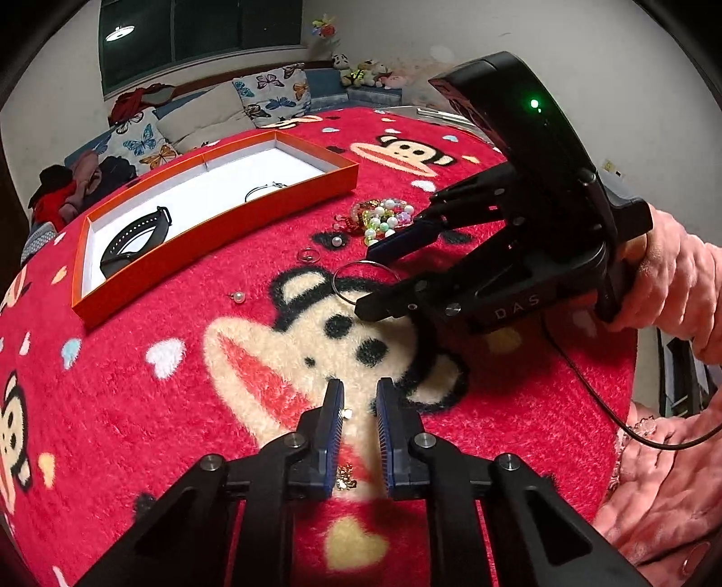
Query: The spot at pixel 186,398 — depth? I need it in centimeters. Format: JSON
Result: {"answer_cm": 13.5}
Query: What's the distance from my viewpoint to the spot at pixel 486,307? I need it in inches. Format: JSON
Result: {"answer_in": 4.1}
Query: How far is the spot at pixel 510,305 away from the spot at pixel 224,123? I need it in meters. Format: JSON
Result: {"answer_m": 1.919}
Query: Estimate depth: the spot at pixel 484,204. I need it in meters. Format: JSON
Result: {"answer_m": 0.159}
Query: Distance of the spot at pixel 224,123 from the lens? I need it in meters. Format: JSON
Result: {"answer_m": 1.285}
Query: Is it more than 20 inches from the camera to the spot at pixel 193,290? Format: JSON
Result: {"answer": false}
